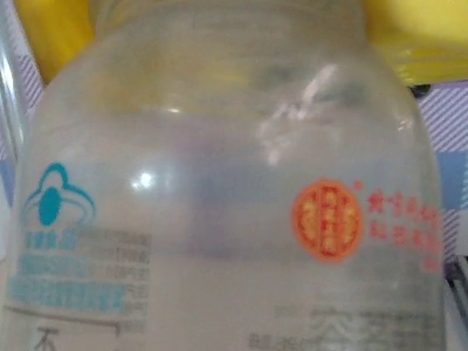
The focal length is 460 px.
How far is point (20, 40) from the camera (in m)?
0.777
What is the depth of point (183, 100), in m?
0.055
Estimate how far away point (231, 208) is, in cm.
5.1
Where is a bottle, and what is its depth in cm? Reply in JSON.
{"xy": [225, 324], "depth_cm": 4.9}
